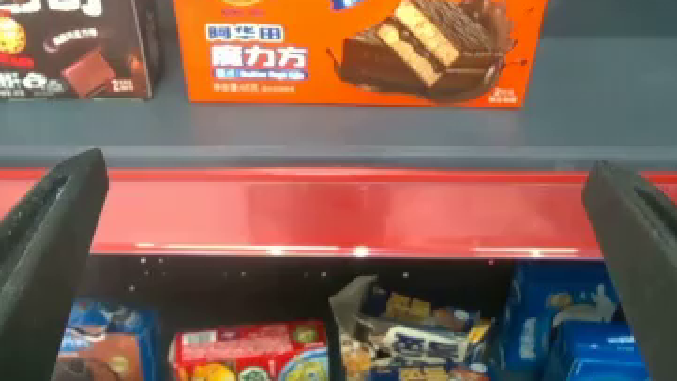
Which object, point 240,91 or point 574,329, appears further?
point 574,329

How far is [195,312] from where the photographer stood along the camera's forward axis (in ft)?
1.833

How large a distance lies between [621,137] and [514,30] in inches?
2.86

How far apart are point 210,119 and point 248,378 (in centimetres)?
31.7

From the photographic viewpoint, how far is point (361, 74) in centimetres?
29.5

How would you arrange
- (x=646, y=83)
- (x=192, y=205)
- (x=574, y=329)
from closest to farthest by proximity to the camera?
(x=192, y=205), (x=646, y=83), (x=574, y=329)

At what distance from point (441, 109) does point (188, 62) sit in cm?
12.4

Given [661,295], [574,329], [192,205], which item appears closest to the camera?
[661,295]

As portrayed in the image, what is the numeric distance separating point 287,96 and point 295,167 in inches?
2.07

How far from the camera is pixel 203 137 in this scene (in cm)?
28.3

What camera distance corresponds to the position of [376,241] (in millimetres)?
273

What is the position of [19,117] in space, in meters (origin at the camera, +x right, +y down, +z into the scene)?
(-0.156, -0.036, 0.291)

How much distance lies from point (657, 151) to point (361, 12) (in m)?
0.149

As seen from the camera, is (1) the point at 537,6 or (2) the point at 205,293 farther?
(2) the point at 205,293

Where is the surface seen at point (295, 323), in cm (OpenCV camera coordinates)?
(-3.9, 11.8, 54.1)

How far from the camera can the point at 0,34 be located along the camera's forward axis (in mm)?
283

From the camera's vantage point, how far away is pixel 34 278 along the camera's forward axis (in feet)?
0.295

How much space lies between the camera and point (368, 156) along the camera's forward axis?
10.73 inches

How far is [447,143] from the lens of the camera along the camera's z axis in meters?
0.286

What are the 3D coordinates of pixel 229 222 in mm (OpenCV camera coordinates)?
(-49, 14, 271)

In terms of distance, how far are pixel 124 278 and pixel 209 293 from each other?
0.274ft

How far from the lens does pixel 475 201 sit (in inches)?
10.53

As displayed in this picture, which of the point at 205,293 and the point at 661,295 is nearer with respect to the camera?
the point at 661,295
